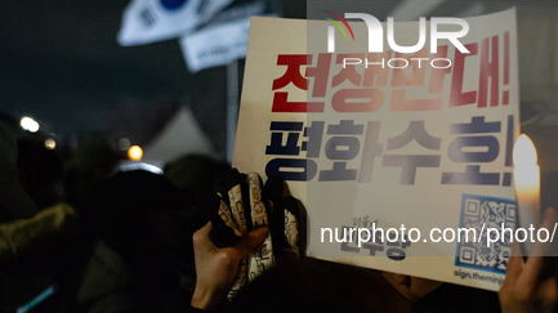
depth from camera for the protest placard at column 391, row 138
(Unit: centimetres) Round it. 75
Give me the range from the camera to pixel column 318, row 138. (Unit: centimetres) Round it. 78
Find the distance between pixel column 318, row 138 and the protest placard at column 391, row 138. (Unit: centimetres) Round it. 11
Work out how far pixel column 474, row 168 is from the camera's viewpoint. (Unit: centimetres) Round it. 69
